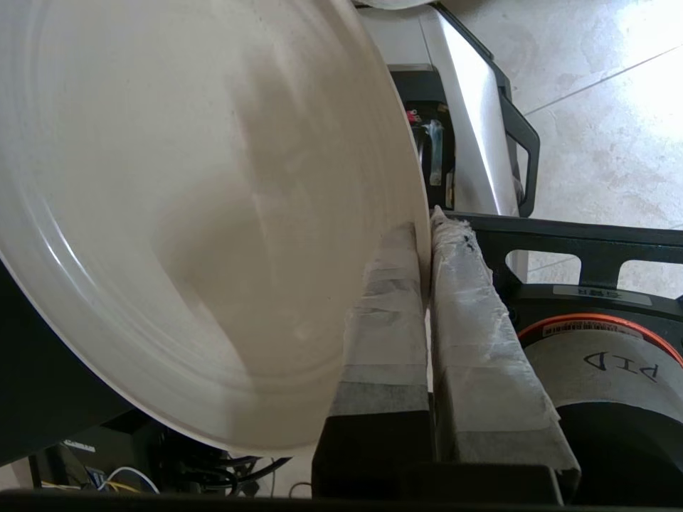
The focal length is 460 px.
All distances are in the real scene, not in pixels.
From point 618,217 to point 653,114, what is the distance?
0.727 feet

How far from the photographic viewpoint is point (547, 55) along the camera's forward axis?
2.966ft

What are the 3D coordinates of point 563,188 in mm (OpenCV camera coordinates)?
(502, -152, 986)

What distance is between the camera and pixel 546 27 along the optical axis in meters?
0.886

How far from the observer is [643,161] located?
0.899 meters

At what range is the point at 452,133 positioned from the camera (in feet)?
2.643

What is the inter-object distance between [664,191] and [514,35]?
0.458 meters

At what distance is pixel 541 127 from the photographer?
0.958 meters

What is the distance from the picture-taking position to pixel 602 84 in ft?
2.896

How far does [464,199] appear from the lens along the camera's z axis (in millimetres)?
817

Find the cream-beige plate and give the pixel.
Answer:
(163,198)

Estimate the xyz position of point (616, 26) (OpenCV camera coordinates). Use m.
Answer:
(0.537, -0.449, 0.836)

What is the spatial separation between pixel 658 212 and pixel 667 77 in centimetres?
27.7

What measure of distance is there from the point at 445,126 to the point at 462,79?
8.5 cm

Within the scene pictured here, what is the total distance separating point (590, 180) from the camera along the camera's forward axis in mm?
955
